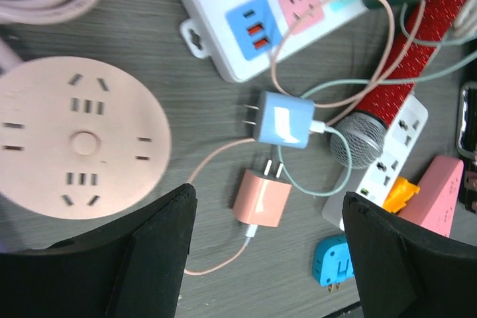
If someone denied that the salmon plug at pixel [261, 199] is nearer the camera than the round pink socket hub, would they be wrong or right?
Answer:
Right
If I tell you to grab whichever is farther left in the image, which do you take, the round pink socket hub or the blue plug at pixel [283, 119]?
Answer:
The round pink socket hub
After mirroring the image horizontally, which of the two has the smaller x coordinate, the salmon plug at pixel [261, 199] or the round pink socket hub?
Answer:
The salmon plug
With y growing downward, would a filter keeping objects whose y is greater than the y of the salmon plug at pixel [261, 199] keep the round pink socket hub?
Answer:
No
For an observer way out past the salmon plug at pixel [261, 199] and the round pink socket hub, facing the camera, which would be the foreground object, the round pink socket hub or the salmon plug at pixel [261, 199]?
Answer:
The salmon plug
